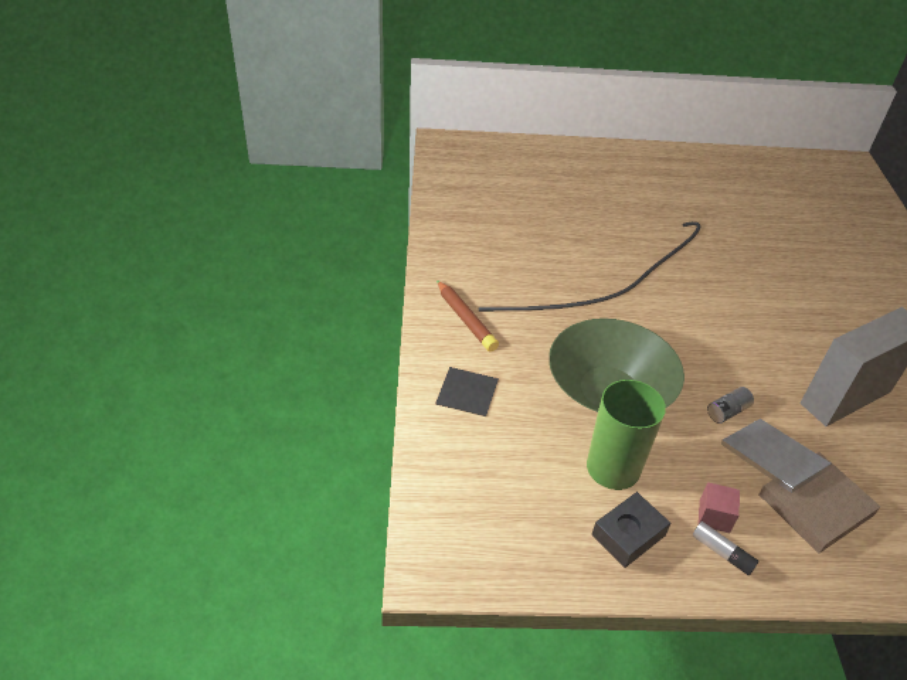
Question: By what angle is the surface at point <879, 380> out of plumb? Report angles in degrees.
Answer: 0

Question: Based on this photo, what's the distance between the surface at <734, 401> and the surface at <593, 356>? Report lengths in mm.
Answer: 172

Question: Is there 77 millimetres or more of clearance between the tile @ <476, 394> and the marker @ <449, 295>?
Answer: no

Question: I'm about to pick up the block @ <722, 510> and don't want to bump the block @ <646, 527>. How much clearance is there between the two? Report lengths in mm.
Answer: 39

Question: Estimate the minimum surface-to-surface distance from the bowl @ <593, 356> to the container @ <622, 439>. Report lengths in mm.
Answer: 5

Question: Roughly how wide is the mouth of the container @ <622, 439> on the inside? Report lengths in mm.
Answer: 61

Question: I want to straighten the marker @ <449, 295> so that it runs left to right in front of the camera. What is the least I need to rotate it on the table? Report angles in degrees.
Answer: 60

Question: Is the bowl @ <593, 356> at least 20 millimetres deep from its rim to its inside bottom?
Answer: yes

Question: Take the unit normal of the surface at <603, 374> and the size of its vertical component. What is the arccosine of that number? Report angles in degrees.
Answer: 1

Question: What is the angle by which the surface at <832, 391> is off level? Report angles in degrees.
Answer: 90

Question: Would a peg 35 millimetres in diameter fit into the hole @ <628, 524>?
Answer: no

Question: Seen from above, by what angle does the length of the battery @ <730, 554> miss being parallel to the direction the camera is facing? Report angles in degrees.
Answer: 50

